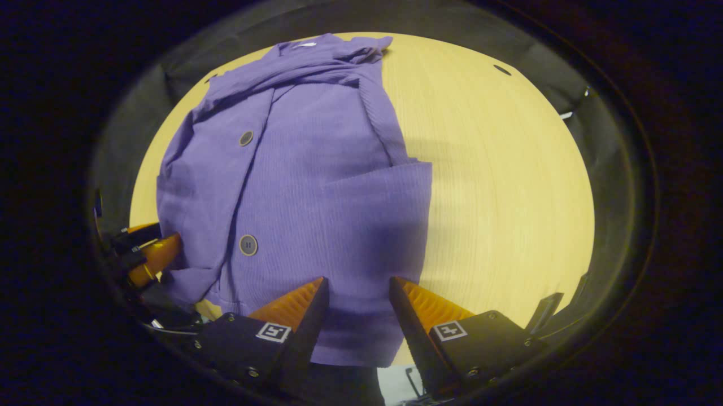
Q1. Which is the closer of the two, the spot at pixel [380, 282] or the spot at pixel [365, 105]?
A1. the spot at pixel [380, 282]

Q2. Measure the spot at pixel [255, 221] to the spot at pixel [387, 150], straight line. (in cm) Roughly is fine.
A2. 14 cm

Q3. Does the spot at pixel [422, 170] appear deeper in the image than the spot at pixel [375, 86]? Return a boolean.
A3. false

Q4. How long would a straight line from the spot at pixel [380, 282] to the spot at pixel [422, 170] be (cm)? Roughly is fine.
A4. 11 cm

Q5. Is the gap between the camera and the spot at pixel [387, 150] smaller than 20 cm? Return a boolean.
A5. true

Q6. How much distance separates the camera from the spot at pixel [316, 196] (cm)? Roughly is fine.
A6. 14 cm

